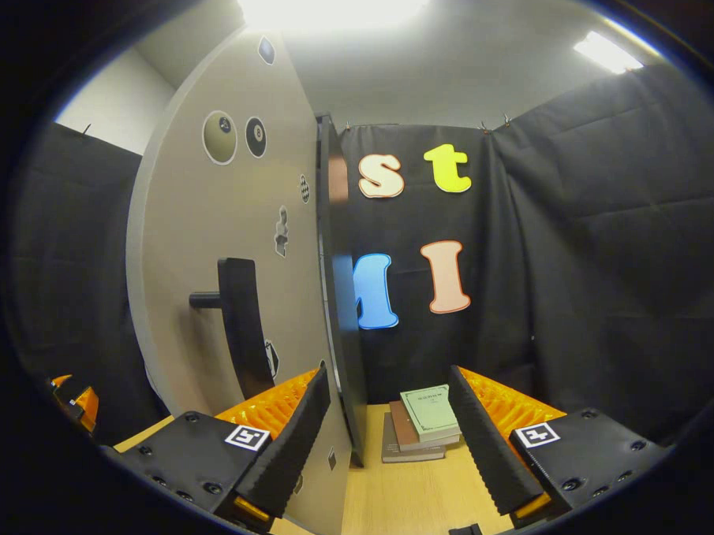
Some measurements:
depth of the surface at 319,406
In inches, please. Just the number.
5.0
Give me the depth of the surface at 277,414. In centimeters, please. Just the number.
9.4
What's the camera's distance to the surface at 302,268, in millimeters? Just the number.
331
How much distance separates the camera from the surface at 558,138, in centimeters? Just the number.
54.0
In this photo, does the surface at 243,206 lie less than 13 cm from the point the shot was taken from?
No
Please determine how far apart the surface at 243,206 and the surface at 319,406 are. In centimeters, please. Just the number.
18.7
